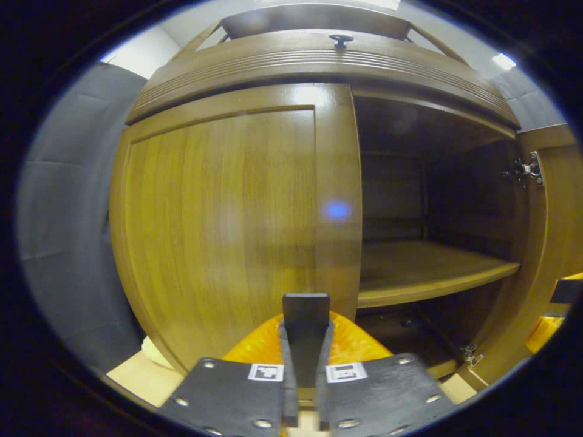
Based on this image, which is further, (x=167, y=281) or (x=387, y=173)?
(x=387, y=173)

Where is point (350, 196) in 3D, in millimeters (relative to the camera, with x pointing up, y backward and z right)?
(19, -142, 45)

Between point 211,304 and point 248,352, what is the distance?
0.10m

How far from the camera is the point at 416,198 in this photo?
492 millimetres

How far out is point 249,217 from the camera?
0.15 metres

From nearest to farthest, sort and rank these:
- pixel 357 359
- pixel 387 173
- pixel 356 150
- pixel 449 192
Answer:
pixel 357 359
pixel 356 150
pixel 449 192
pixel 387 173

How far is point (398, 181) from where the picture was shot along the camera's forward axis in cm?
49.1

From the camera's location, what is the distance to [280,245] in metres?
0.15

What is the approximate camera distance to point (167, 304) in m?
0.16

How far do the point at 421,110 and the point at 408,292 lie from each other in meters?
0.23

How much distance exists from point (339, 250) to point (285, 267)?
4.6 centimetres

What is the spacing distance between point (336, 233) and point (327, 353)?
0.10 m

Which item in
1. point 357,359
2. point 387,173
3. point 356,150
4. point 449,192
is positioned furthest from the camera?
point 387,173

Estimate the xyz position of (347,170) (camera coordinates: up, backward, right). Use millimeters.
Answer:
(42, -141, 42)

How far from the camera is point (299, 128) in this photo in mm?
144

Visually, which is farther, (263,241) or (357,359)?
(263,241)

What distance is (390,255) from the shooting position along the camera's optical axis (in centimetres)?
31.6

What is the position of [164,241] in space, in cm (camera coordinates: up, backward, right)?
(-2.4, -15.8, -12.4)

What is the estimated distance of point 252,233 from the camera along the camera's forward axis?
15.2cm

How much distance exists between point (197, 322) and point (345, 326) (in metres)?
0.16

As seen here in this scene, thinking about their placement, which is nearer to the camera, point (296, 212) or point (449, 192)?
point (296, 212)

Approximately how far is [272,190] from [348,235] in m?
0.07

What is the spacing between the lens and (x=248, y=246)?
154 mm
